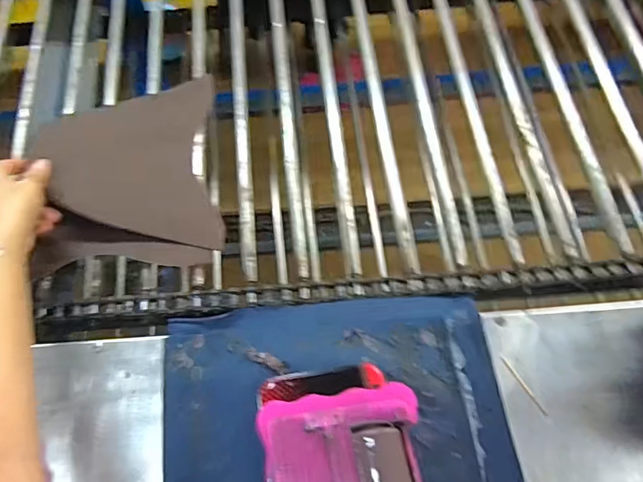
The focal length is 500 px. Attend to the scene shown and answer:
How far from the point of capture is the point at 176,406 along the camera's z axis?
0.44 meters

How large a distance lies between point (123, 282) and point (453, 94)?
46.7 cm

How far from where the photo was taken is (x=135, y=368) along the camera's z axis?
0.46 meters

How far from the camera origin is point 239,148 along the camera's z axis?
61.2cm

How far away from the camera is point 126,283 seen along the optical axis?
0.52 m

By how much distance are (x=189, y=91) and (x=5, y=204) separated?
0.988ft

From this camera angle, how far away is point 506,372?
0.49m

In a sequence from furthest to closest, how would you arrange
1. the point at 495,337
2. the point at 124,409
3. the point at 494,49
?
the point at 494,49, the point at 495,337, the point at 124,409

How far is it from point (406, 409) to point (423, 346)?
0.15m

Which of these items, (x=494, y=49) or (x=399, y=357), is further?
(x=494, y=49)

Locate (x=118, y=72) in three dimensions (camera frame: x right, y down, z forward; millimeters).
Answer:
(-283, -230, 667)

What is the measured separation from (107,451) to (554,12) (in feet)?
2.56

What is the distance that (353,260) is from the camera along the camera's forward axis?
555 mm

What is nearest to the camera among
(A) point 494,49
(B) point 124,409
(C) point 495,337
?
(B) point 124,409

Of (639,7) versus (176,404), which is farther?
(639,7)

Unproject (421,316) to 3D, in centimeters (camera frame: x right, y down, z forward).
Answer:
(9.4, 7.7, 50.7)

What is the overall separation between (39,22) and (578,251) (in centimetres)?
76.1

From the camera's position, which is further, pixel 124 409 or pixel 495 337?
pixel 495 337

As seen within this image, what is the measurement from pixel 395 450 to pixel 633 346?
30.2cm

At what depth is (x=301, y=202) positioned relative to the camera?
0.59 m

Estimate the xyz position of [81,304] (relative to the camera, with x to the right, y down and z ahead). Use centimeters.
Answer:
(-26.3, 7.0, 50.9)

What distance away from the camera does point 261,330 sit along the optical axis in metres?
0.49

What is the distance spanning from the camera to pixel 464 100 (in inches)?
26.18
